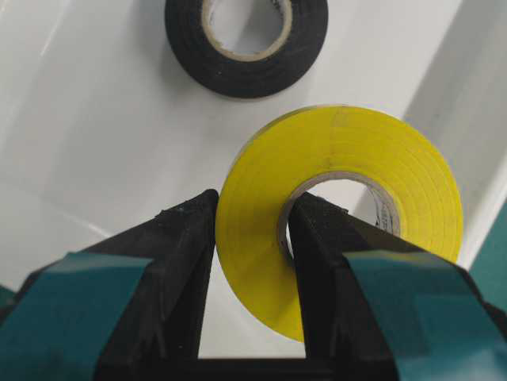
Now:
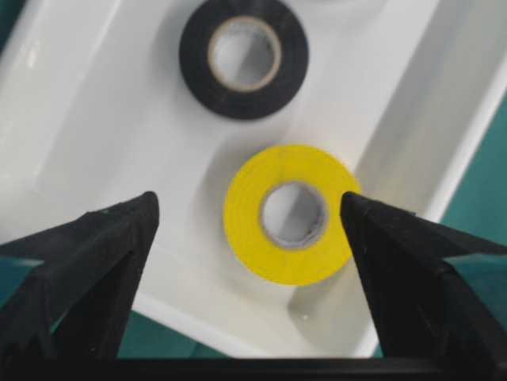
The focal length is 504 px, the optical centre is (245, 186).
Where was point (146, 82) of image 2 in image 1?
[127, 52]
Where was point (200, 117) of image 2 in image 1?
[194, 94]
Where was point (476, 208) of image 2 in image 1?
out of view
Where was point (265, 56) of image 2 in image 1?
[273, 19]
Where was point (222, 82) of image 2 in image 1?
[220, 50]
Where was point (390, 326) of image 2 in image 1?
on the gripper
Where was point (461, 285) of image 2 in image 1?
on the gripper
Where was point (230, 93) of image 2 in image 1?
[230, 62]
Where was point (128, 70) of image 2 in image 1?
[105, 37]
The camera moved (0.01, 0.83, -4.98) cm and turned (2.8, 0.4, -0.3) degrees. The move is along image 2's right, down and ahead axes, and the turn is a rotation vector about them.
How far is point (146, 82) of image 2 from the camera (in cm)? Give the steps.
Match in image 1: (127, 52)
Lens distortion: small
With the camera's turn undone = (127, 52) rotated by (-2.8, -0.4, 0.3) degrees = (125, 77)
Parallax in x = 125 - 146 = -21 px
Pixels from centre = 125 - 245 = -120 px
Depth = (focal length · move right - pixels from centre · move ahead) / parallax = (504 · 0.01 - (-120) · (-4.98)) / (-21) = (5.04 - 597.6) / (-21) = -592.56 / (-21) = 28.2 cm
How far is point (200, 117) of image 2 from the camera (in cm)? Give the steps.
Match in image 1: (194, 94)
Lens distortion: small
With the camera's turn undone = (194, 94) rotated by (-2.8, -0.4, 0.3) degrees = (191, 119)
Parallax in x = 191 - 200 = -9 px, too small to triangulate
Depth by eye ≈ 28.3 cm
